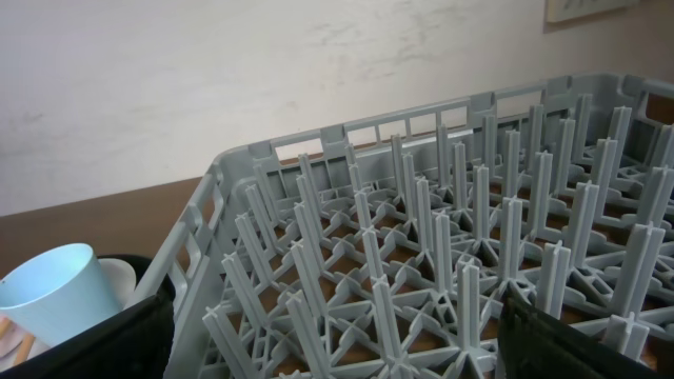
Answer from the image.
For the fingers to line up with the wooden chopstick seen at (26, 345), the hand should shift 297mm to the left.
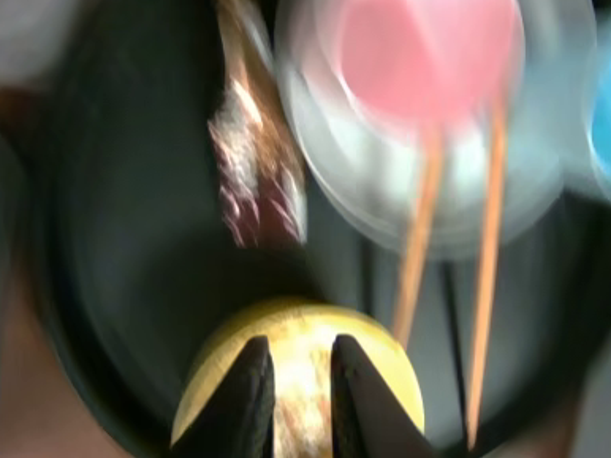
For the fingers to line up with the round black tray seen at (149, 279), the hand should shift 77mm to the left.
